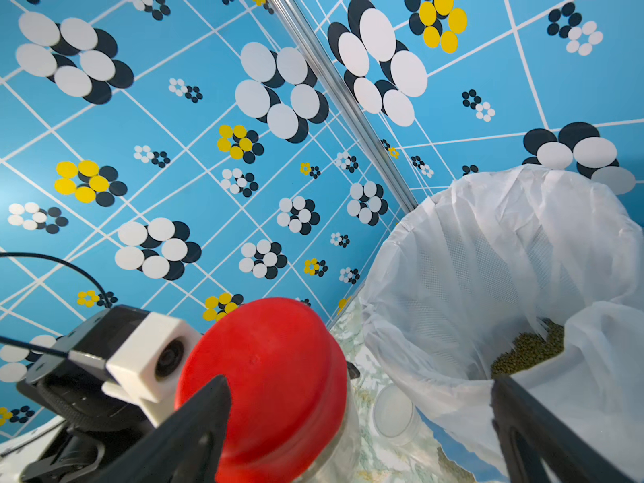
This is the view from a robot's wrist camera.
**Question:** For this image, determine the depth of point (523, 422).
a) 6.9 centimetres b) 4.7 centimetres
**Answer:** a

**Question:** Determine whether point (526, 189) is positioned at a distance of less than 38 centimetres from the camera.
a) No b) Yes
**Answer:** b

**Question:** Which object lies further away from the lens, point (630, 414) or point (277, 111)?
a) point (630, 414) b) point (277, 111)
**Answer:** b

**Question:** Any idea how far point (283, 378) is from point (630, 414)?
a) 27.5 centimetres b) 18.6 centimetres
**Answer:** b

